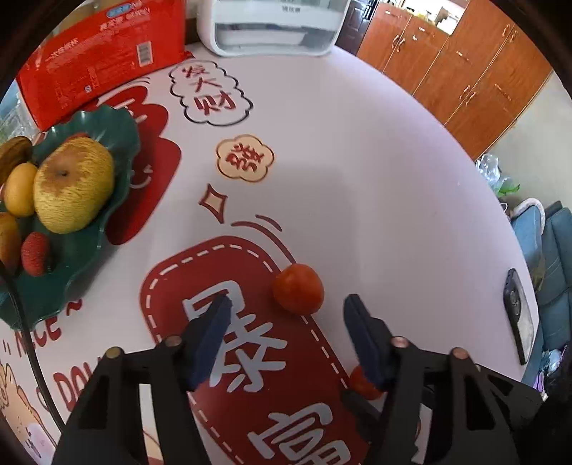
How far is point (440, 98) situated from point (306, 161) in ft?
5.509

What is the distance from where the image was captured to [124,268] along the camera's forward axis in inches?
4.77

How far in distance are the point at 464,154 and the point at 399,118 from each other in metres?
0.177

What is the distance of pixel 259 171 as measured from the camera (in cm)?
17.1

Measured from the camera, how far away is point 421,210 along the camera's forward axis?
0.640 ft

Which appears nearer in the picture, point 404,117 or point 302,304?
point 302,304

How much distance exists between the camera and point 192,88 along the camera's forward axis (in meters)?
0.212

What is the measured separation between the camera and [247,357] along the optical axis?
117mm

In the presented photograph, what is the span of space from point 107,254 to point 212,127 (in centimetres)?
14.9

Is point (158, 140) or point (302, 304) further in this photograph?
point (158, 140)

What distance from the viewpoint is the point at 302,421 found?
10.5cm

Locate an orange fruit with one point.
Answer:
(19, 190)

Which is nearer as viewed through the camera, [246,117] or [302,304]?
[302,304]

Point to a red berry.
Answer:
[34,248]

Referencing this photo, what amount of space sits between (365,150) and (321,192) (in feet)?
0.299

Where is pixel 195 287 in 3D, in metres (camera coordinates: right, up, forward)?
(-0.056, -0.028, 0.127)

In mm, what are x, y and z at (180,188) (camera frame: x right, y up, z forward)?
(-80, 41, 152)

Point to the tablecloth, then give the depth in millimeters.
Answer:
(375, 178), 196 millimeters

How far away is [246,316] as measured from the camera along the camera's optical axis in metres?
0.127

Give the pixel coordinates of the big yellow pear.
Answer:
(73, 186)

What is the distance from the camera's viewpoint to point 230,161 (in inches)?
6.72
